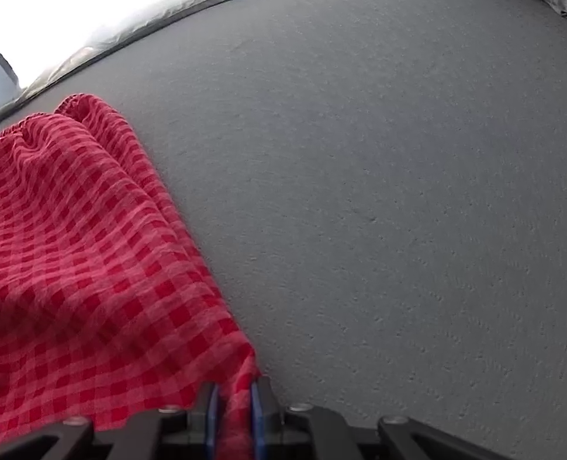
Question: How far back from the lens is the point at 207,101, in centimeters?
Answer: 33.6 cm

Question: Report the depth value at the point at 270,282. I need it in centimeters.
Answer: 19.9 cm

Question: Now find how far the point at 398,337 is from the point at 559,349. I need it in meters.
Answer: 0.066 m

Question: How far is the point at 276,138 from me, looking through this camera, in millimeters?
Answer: 272 mm

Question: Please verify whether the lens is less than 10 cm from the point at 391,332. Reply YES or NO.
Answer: NO

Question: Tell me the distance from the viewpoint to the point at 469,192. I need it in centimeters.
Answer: 19.9 cm

